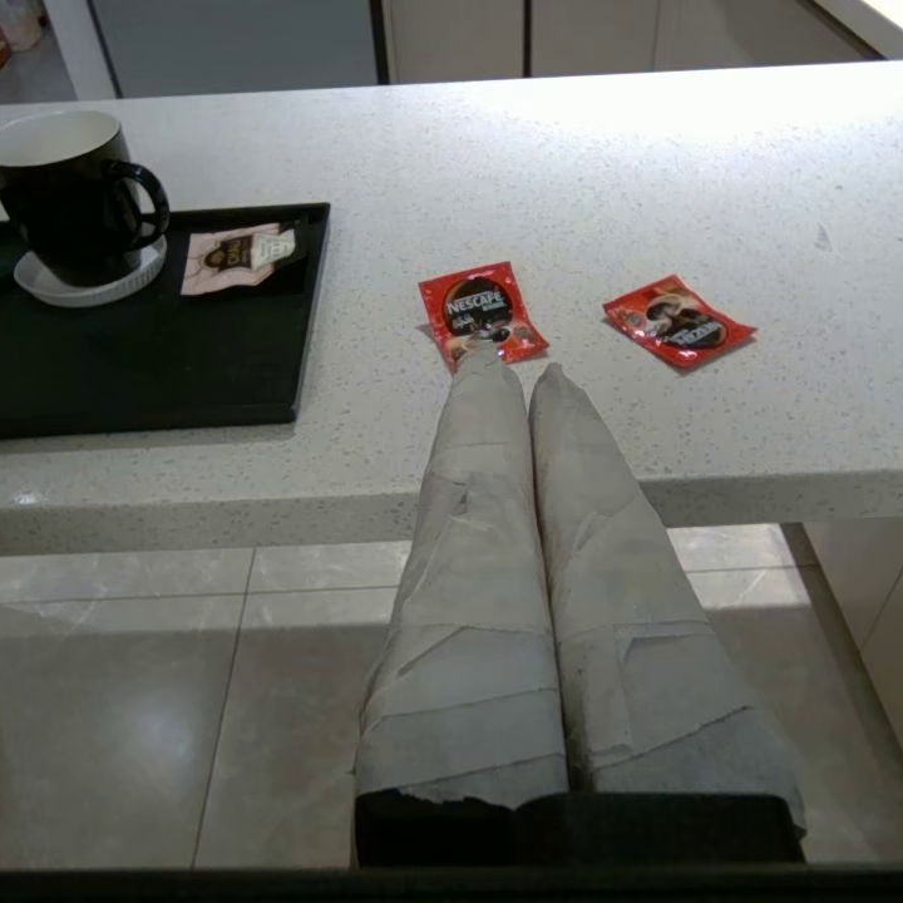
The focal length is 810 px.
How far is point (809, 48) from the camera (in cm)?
125.8
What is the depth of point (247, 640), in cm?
136.0
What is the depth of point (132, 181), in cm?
53.4
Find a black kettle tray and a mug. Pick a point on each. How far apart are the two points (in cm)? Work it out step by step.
Black kettle tray: at (166, 359), depth ~ 50.9 cm
Mug: at (65, 177), depth ~ 50.3 cm
Offset across the image ~ 13.0 cm
Depth offset = 50.9 - 50.3 = 0.6 cm
Distance = sqrt(offset across the image**2 + depth offset**2) = sqrt(13.0**2 + 0.6**2) = 13.0 cm
